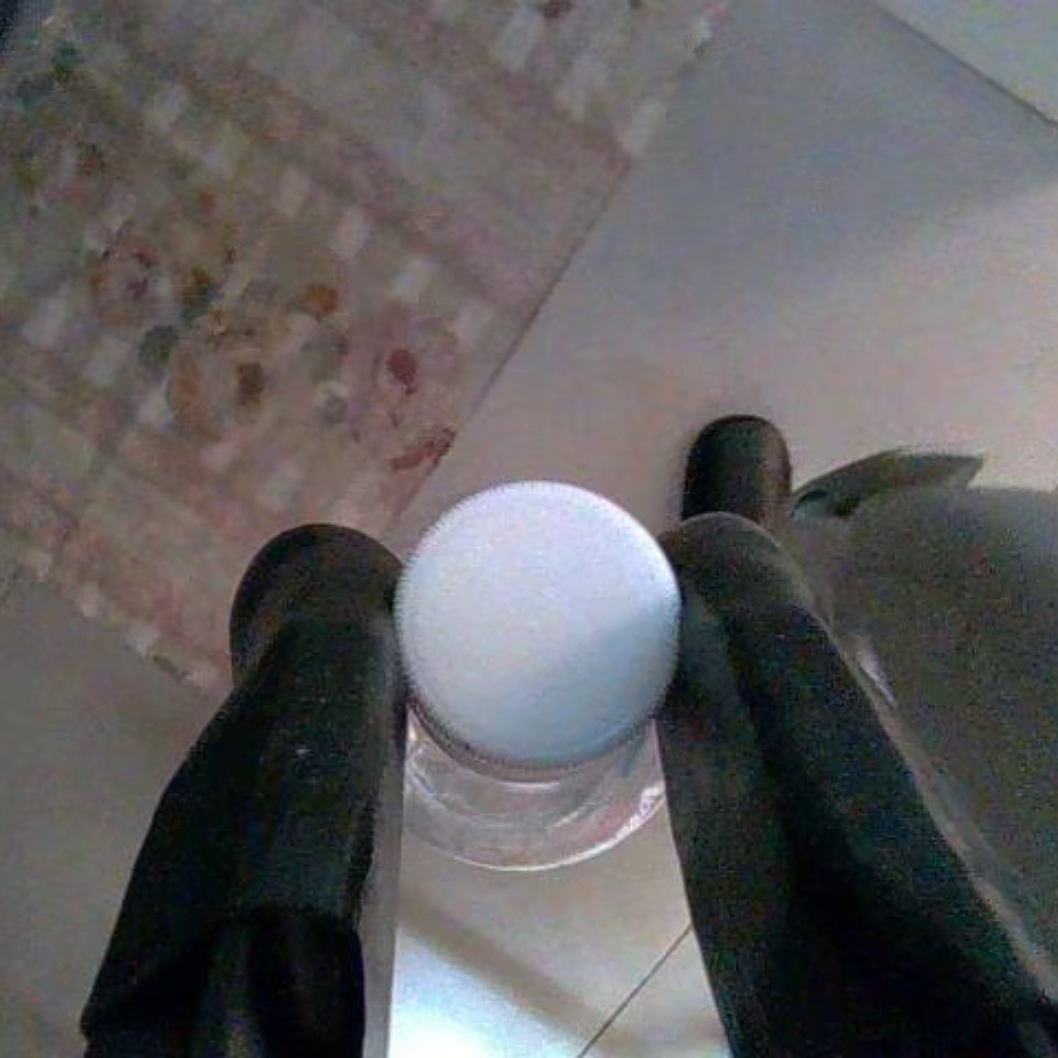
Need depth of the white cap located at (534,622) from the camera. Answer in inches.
About 3.3 inches.
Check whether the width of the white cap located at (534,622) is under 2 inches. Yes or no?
Yes.
